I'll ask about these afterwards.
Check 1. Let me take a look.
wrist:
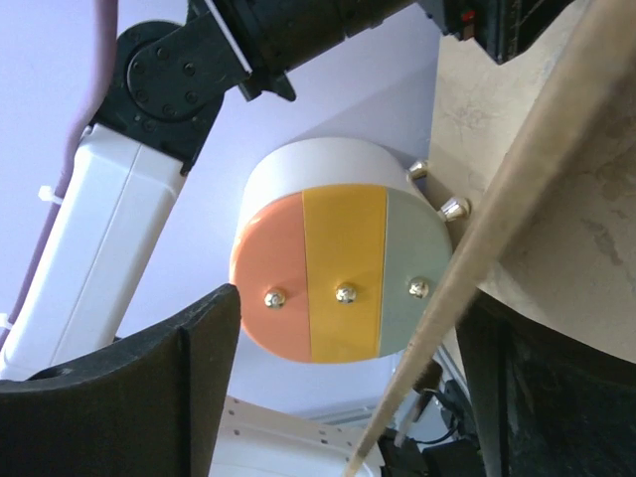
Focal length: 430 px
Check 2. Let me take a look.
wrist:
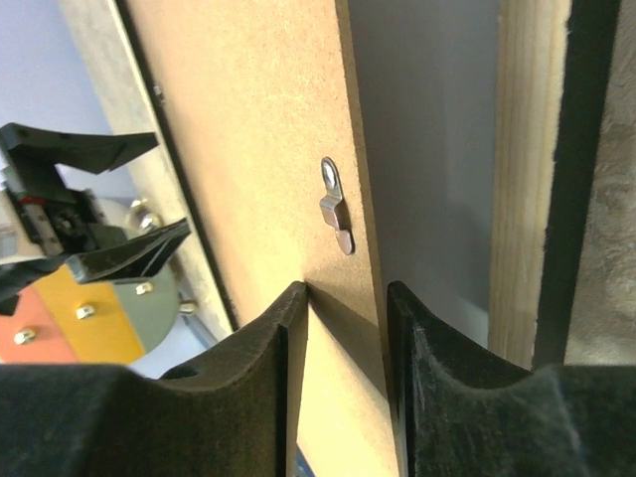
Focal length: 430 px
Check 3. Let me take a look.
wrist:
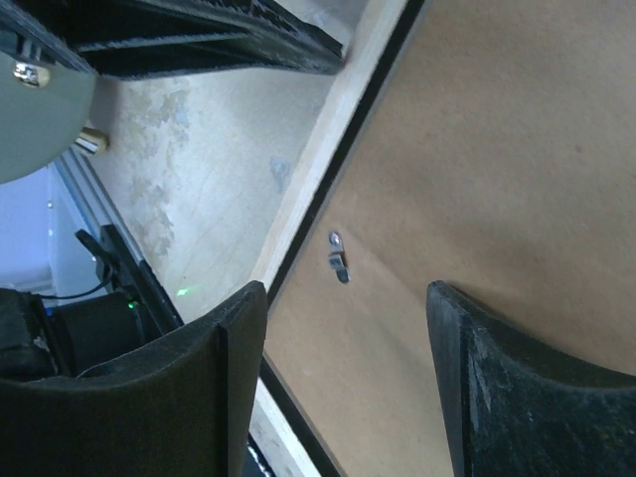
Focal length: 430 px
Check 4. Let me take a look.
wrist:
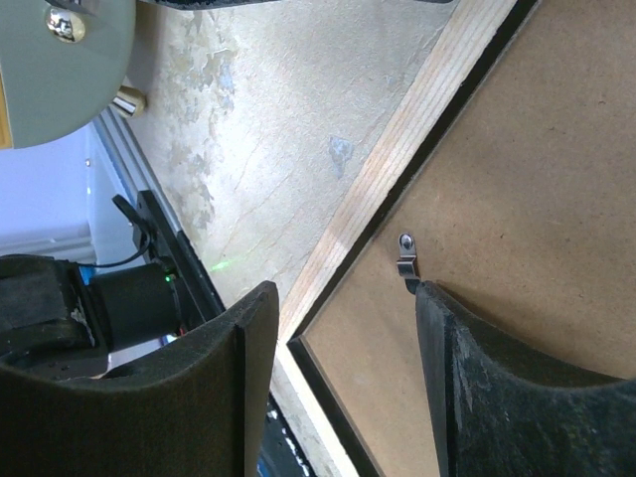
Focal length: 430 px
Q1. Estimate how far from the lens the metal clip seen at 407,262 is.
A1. around 15.5 cm

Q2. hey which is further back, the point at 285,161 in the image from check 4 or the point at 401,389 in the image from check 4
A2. the point at 285,161 in the image from check 4

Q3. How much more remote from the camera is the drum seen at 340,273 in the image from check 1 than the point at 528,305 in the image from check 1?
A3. around 8.6 cm

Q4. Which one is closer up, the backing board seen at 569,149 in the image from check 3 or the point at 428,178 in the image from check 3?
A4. the backing board seen at 569,149 in the image from check 3

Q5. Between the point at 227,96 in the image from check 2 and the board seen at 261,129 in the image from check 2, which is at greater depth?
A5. the point at 227,96 in the image from check 2

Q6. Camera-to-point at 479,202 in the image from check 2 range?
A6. around 13.2 cm

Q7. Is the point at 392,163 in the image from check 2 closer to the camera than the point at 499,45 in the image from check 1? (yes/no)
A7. yes

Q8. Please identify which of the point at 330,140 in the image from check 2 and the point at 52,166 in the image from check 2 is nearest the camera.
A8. the point at 330,140 in the image from check 2

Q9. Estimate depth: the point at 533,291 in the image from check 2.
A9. around 12.2 cm

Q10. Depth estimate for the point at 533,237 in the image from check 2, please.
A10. around 11.5 cm

